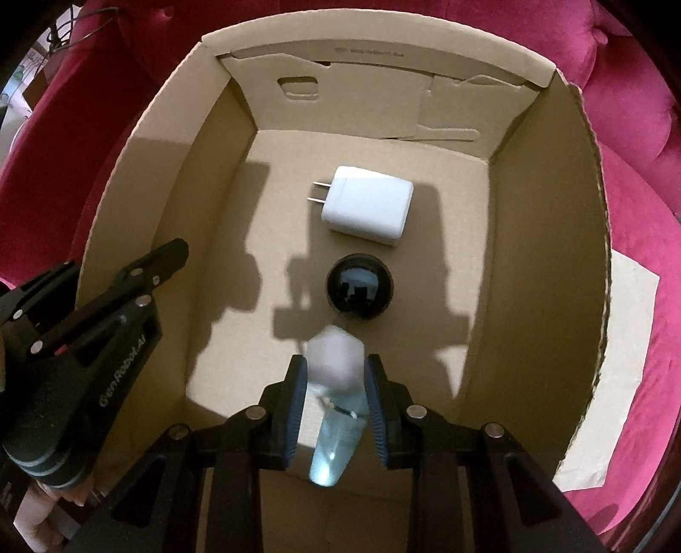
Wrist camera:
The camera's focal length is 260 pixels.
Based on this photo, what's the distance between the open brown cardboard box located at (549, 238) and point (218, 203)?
It comes to 8.6 in.
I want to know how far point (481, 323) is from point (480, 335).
Straight line: 0.3 in.
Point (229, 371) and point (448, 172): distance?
Just about 8.9 in.
